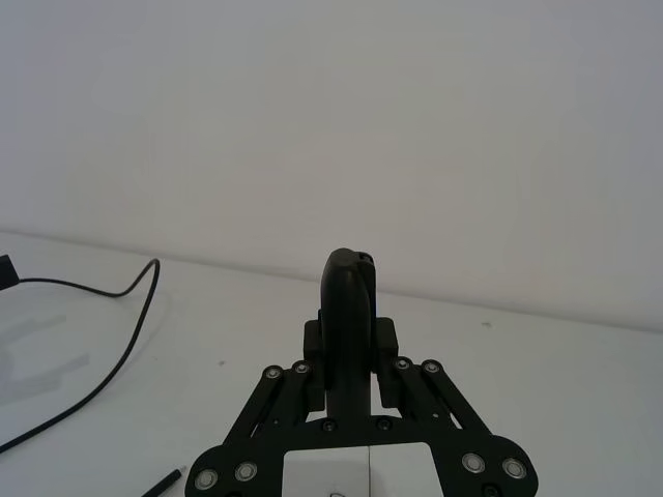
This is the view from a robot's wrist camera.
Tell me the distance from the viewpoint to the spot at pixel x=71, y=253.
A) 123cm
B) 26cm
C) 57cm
C)
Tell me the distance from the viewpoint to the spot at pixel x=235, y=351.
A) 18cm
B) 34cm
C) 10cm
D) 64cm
B)
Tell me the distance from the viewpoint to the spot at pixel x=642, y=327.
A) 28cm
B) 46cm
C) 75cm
B)
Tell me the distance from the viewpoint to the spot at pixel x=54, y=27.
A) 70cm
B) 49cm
B)
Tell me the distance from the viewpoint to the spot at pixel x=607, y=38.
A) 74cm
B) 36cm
B)
